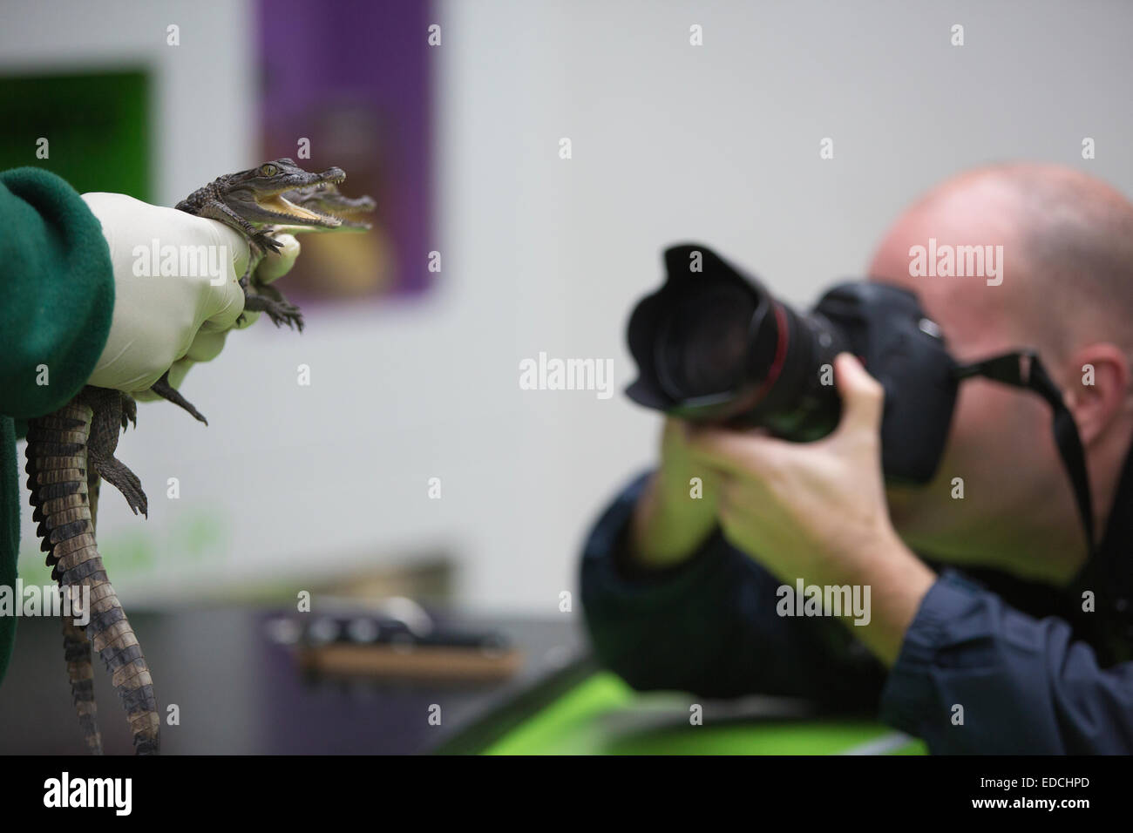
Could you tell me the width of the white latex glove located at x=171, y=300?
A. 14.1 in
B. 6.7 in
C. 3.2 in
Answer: C. 3.2 in
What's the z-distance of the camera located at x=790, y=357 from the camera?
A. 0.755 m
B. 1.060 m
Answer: B. 1.060 m
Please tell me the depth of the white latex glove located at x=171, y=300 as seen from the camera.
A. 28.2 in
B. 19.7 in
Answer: A. 28.2 in
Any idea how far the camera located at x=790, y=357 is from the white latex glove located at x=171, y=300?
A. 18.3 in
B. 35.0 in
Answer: A. 18.3 in
